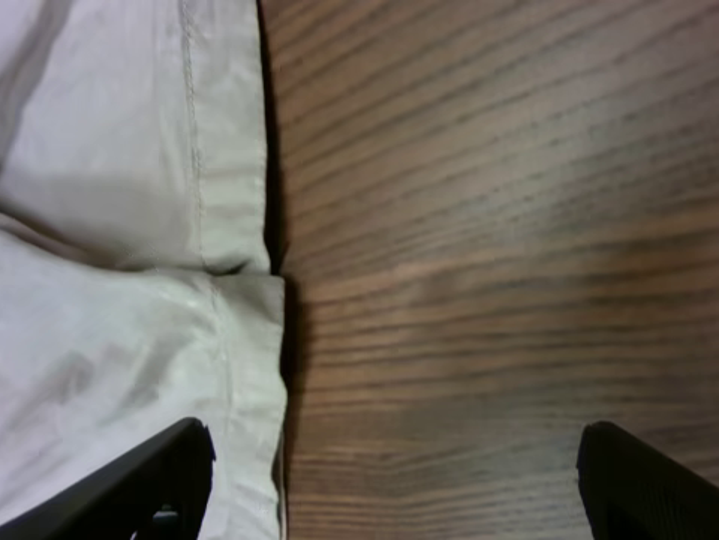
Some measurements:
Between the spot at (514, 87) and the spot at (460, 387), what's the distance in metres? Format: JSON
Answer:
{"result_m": 0.109}
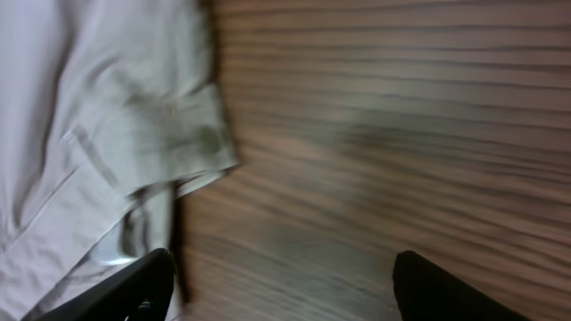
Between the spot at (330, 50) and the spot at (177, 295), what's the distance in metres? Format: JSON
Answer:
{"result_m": 0.176}
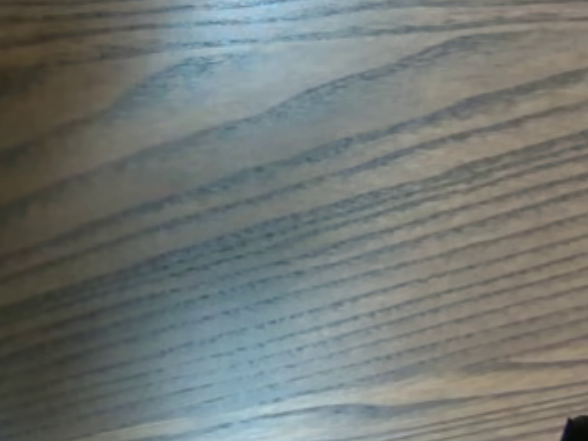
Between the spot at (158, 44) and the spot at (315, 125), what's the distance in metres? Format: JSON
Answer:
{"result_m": 0.051}
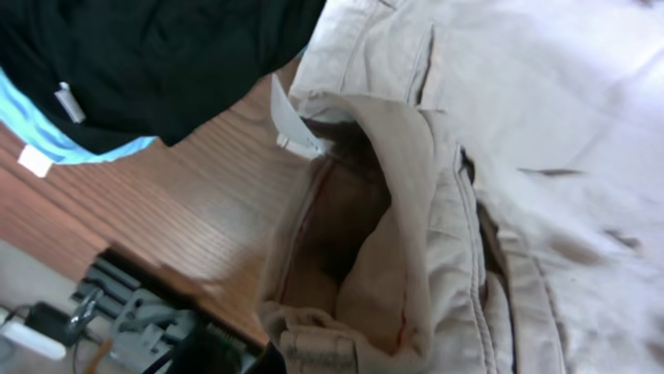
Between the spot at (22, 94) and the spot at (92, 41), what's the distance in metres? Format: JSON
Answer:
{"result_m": 0.097}
